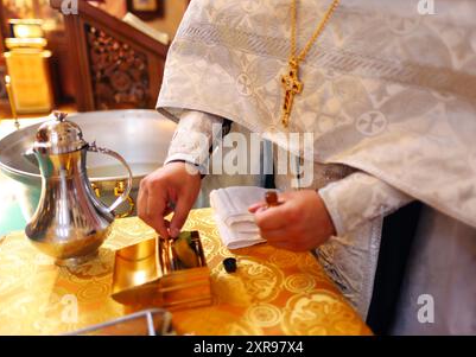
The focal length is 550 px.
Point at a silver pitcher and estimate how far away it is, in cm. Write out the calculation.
Location: (69, 195)
Edge pixels: (62, 113), (75, 263)
Size in pixels = √((75 − 62)² + (263 − 113)²) = 151 px
True size ≈ 27.2 cm
Depth = focal length × true size / size in pixels = 550 × 27.2 / 151 = 99.1 cm
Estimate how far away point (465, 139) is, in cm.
88.3
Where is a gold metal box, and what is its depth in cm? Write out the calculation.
Location: (160, 275)
Edge pixels: (114, 273), (209, 278)
Size in pixels = √((209 − 114)² + (278 − 273)²) = 95 px
True size ≈ 15.8 cm
Depth = focal length × true size / size in pixels = 550 × 15.8 / 95 = 91.5 cm
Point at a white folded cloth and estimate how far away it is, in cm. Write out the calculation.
Location: (236, 215)
Edge pixels: (234, 186), (239, 248)
Size in pixels = √((239 − 234)² + (248 − 186)²) = 62 px
True size ≈ 12.4 cm
Depth = focal length × true size / size in pixels = 550 × 12.4 / 62 = 110.0 cm
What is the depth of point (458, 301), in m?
0.987
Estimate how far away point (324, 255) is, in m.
1.098
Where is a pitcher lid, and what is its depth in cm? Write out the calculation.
Location: (58, 135)
Edge pixels: (36, 139), (81, 133)
Size in pixels = √((81 − 36)² + (139 − 133)²) = 45 px
True size ≈ 8.0 cm
Depth = focal length × true size / size in pixels = 550 × 8.0 / 45 = 97.8 cm
